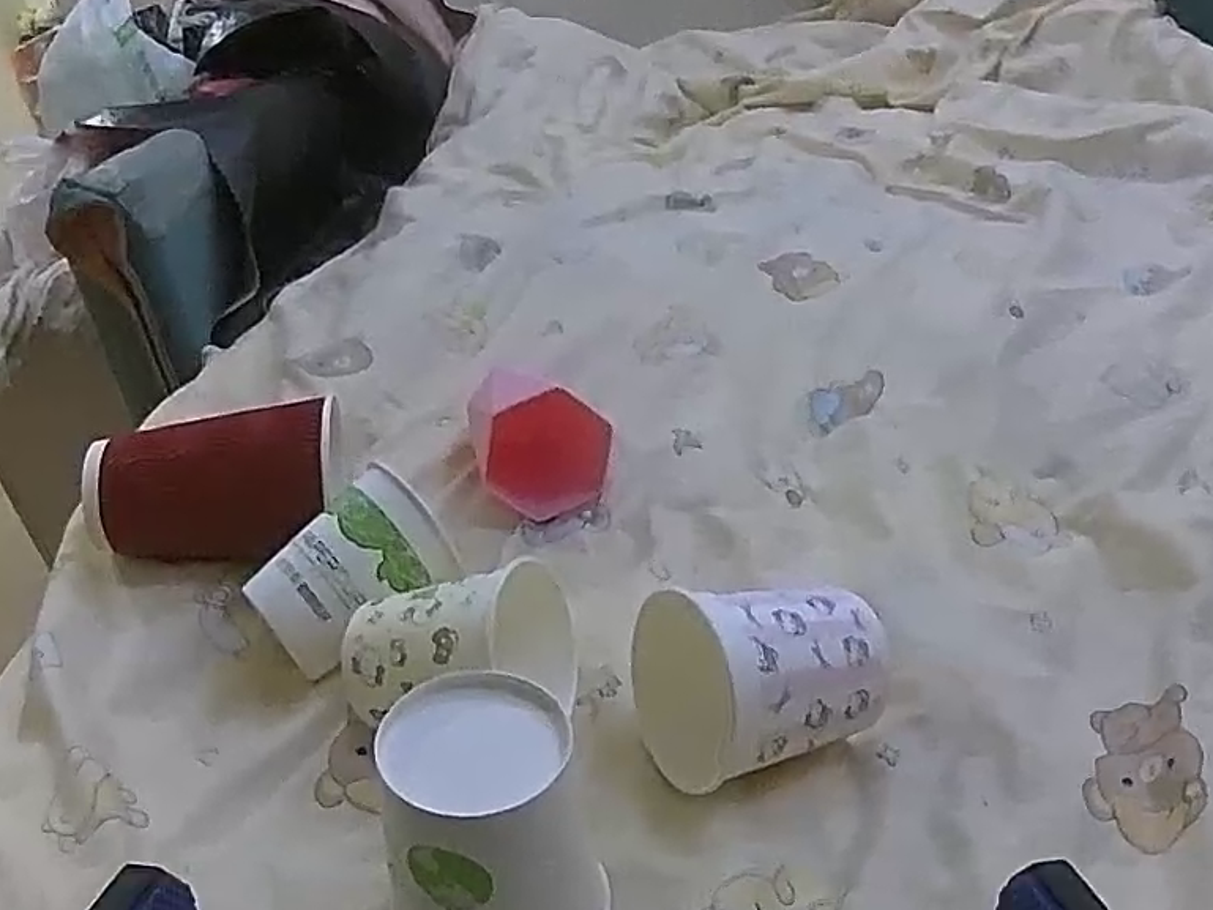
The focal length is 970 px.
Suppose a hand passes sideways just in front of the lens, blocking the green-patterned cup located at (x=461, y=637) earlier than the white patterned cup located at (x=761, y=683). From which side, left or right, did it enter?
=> left
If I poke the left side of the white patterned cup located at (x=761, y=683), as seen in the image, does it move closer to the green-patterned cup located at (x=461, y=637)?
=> no
